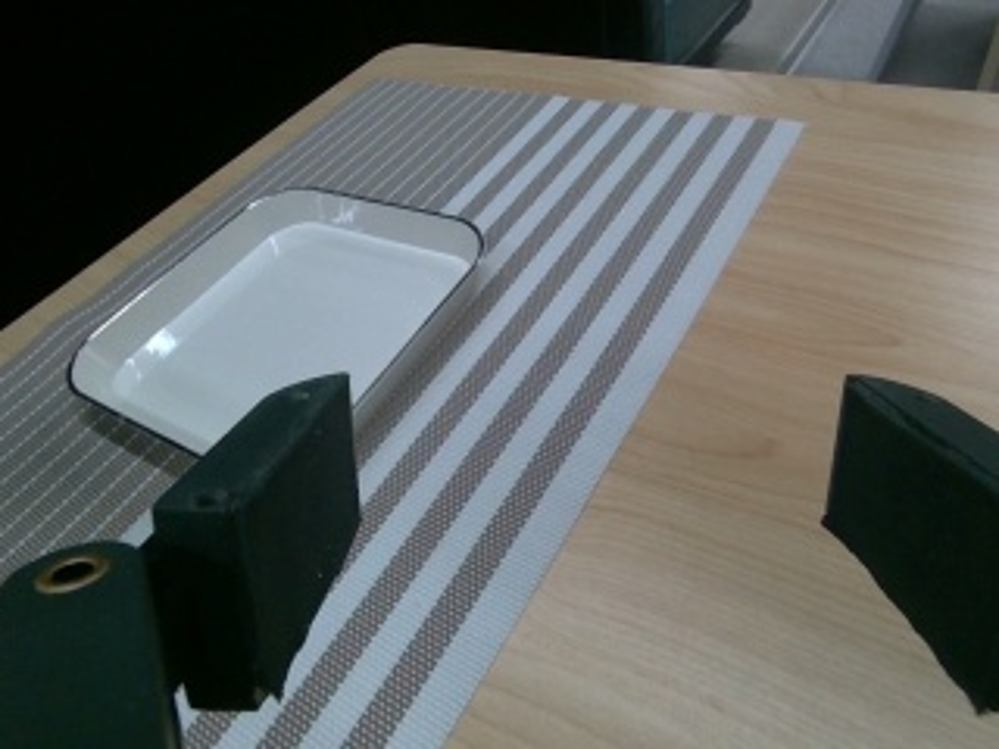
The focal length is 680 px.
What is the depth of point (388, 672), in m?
0.197
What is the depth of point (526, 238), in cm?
32.3
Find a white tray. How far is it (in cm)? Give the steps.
Position in the image: (323, 288)
Opposite edges: (162, 432), (427, 214)
Size in the image = sqrt((427 - 162)**2 + (432 - 214)**2) = 343 px
Physical size ~ 15.0 cm
Depth = focal length * physical size / size in the image = 680 * 15.0 / 343 = 29.7 cm
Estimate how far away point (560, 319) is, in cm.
28.2
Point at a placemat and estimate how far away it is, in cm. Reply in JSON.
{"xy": [607, 188], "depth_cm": 33.8}
